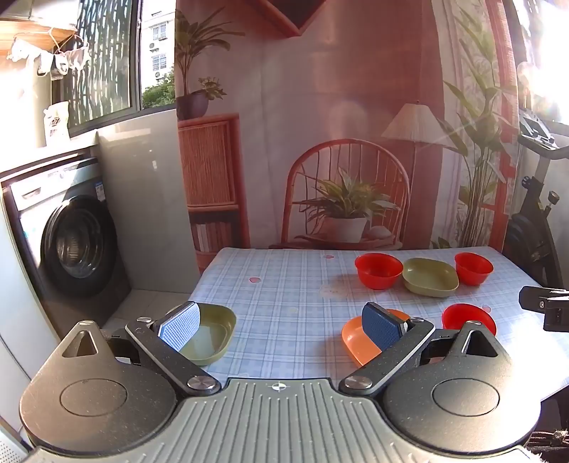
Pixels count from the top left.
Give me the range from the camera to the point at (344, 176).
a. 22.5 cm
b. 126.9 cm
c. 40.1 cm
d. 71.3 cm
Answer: d
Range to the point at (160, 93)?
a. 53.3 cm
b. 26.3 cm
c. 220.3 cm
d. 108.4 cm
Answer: d
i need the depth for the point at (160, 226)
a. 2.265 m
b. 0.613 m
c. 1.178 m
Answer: c
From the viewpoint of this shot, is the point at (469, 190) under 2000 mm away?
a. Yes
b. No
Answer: a
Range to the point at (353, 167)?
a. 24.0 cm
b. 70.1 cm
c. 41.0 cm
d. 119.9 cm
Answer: b
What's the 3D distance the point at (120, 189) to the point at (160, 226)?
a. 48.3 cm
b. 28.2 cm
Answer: b
